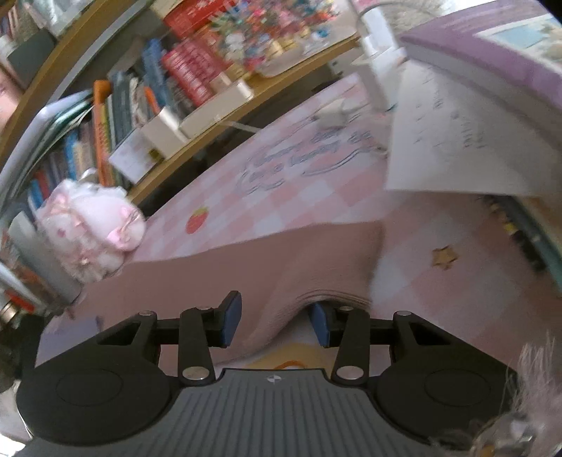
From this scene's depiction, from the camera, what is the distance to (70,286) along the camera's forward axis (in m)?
0.430

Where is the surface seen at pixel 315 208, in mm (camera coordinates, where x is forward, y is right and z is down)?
(214, 36, -21)

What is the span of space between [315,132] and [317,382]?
0.275 meters

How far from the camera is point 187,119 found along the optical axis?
0.372 meters

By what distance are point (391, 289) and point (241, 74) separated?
15.15 inches

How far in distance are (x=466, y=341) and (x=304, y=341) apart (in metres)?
0.098

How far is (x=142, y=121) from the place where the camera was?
0.386 meters

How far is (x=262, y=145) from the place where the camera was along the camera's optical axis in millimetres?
331

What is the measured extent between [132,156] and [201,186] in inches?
6.53

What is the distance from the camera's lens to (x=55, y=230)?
12.29 inches

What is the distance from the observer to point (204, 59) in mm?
370

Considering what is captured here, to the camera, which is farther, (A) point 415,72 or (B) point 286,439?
(A) point 415,72

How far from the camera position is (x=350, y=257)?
155 millimetres

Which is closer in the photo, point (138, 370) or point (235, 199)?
point (138, 370)

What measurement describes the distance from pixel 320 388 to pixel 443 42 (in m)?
0.123

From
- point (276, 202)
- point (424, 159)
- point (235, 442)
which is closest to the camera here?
point (235, 442)

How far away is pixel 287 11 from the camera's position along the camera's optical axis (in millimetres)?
284

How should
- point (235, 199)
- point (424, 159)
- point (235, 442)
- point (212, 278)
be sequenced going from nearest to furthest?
1. point (235, 442)
2. point (424, 159)
3. point (212, 278)
4. point (235, 199)

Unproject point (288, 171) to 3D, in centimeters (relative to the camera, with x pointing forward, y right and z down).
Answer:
(26.5, 1.8, -6.5)

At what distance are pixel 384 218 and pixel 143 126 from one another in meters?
0.385

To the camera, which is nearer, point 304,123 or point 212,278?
point 212,278

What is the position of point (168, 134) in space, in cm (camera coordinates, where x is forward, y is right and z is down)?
(37.6, -16.5, -15.8)

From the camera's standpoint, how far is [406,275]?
0.464 ft
